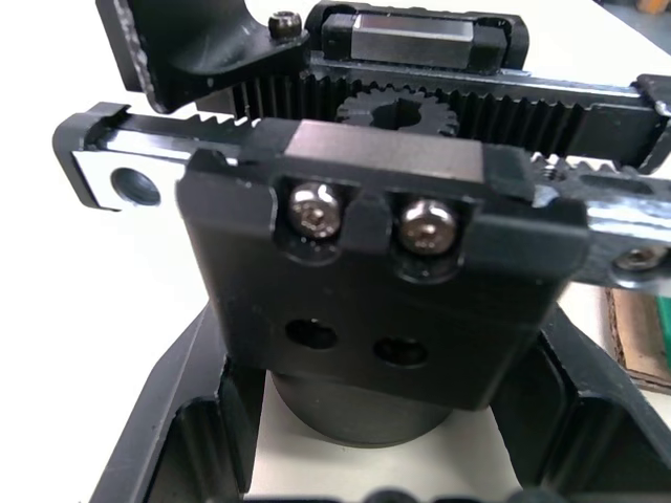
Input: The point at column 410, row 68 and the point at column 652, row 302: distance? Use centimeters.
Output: Roughly 9.0 centimeters in a straight line.
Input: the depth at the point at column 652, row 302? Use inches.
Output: I'd say 4.1 inches.
